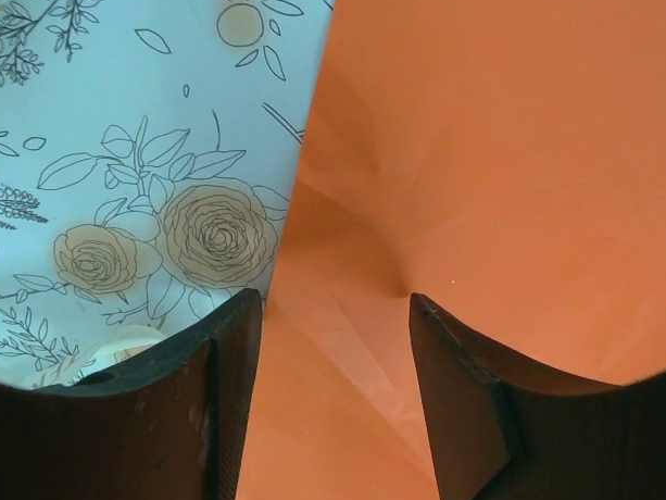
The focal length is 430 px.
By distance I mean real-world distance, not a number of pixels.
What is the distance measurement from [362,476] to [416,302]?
113 mm

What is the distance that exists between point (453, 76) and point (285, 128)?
0.176 feet

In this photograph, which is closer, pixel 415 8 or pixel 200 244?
pixel 415 8

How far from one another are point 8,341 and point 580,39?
0.711 ft

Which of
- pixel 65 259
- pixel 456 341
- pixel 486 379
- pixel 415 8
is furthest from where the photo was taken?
pixel 65 259

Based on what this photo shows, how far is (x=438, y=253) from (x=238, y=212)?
0.241ft

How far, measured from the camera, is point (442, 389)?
10.2 cm

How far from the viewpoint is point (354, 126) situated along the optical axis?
5.22 inches

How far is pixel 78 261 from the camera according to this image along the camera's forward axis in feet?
0.46

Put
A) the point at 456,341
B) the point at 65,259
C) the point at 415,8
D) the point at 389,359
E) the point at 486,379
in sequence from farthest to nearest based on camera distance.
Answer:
1. the point at 389,359
2. the point at 65,259
3. the point at 415,8
4. the point at 456,341
5. the point at 486,379

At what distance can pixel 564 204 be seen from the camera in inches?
6.11

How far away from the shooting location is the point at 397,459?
199 millimetres

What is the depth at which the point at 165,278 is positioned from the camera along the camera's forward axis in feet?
0.48

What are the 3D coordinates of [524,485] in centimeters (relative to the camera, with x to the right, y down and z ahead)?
(2.9, 3.5, 6.4)

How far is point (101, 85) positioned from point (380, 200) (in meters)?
0.09

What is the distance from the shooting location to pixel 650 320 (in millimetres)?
178

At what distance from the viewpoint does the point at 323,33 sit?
120 mm

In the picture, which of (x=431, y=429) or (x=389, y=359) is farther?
(x=389, y=359)

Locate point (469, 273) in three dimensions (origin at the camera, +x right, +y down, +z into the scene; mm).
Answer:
(52, 9, 163)

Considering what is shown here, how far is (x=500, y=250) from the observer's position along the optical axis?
0.16 meters

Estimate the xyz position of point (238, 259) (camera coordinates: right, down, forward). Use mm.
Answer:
(-33, 3, 148)

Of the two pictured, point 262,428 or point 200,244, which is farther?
point 262,428

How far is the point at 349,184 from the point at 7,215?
109 millimetres
